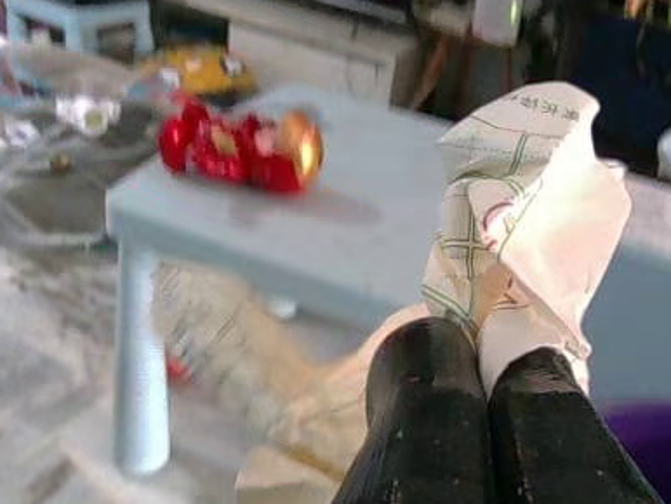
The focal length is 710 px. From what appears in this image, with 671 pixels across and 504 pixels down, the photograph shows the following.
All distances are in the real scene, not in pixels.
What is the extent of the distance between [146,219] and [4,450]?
0.510m

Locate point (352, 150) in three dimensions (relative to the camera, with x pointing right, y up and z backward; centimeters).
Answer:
(2.6, 14.5, -103.9)

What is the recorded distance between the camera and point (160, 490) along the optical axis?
1067mm

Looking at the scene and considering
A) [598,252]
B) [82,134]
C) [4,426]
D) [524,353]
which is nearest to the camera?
[524,353]

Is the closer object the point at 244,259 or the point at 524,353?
the point at 524,353

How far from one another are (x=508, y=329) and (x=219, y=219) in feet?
2.542

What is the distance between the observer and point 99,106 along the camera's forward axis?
1.457 meters

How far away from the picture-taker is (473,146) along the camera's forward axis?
120 mm

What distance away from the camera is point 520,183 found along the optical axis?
0.357ft

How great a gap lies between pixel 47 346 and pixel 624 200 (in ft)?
4.310

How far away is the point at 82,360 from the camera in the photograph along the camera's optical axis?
4.201 feet

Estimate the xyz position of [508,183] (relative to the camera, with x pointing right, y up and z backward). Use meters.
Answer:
(0.027, 0.011, -0.110)

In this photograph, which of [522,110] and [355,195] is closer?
[522,110]

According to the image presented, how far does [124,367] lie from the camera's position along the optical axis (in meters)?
0.972

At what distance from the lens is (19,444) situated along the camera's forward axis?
3.677ft

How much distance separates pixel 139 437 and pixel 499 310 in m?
1.023

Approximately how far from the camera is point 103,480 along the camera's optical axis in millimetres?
1075
